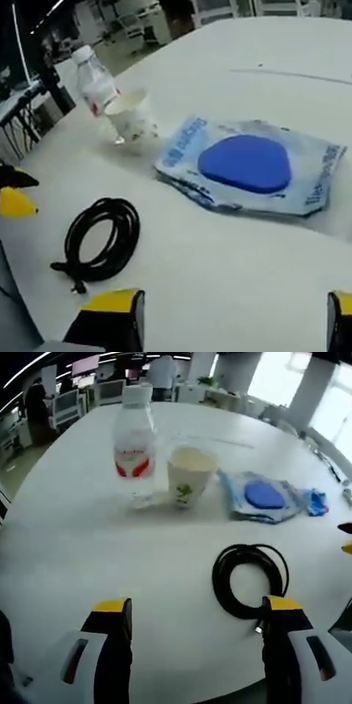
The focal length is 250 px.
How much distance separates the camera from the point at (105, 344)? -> 6.8 centimetres
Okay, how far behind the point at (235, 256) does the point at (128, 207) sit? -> 9.2 centimetres
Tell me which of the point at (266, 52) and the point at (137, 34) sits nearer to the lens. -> the point at (266, 52)
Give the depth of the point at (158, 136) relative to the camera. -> 36.2 centimetres
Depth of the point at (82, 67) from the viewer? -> 33.8 centimetres
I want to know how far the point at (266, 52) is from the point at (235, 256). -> 50.7 centimetres
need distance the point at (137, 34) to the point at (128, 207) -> 504.6 centimetres
